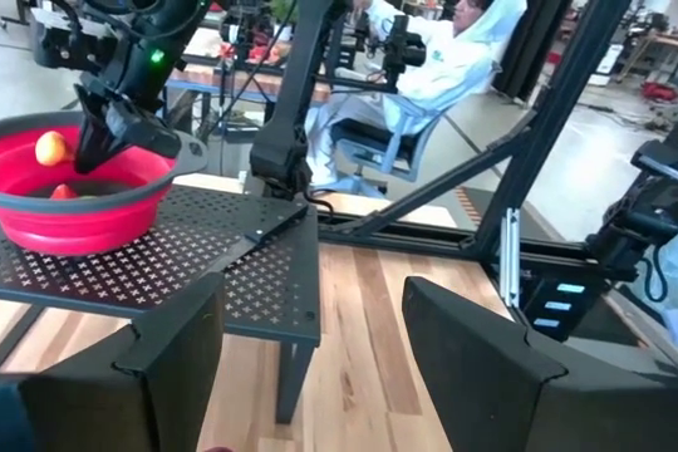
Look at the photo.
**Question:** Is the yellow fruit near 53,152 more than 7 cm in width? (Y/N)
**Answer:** N

